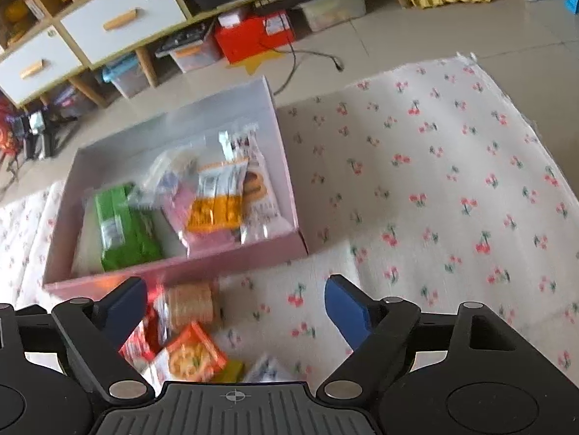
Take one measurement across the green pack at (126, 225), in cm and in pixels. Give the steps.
Real size ≈ 4.8 cm
Opposite edges: (101, 232), (151, 219)
Size in pixels = √((151 − 101)² + (232 − 219)²) = 52 px
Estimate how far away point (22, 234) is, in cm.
46.6
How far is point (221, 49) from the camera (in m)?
1.145
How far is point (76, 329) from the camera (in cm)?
7.7
